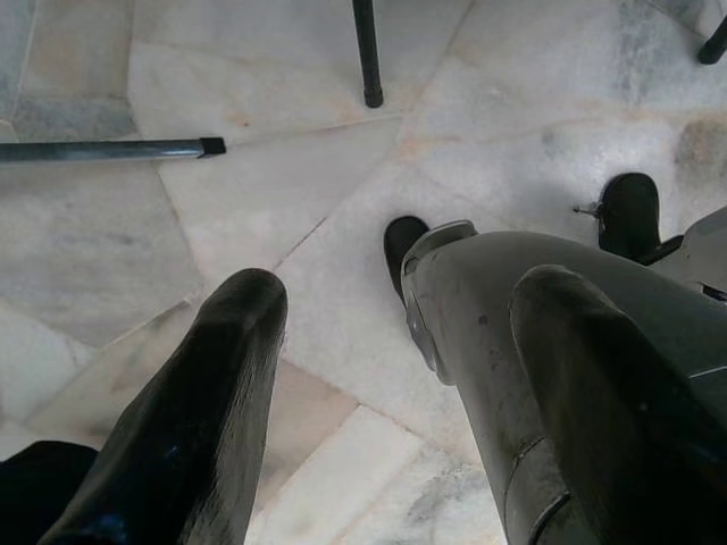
Operator: How far away from the viewer does pixel <536, 177> sit? Report lengths in centimeters. Round it.
Robot: 58
Operator: Please give distance of pixel <342, 164> from pixel <536, 177>. Report lengths in centimeters. Round it.
Robot: 25
Operator: Depth order question: does pixel <373, 224> come after pixel <139, 142> going away from the camera?
Robot: yes
Operator: Based on this photo, what's the distance between pixel <98, 185> and pixel <139, 142>? Report lengths in centimeters. Round it.
Robot: 13
Operator: How far from pixel <287, 56> is pixel <373, 224>? Report lengths in centimeters. Round it.
Robot: 24
Operator: distance camera pixel <287, 56>
Report lengths in centimeters. Round it.
Robot: 56
Operator: Camera-to-pixel <342, 164> range? Report lengths in centimeters. Round it.
Robot: 58
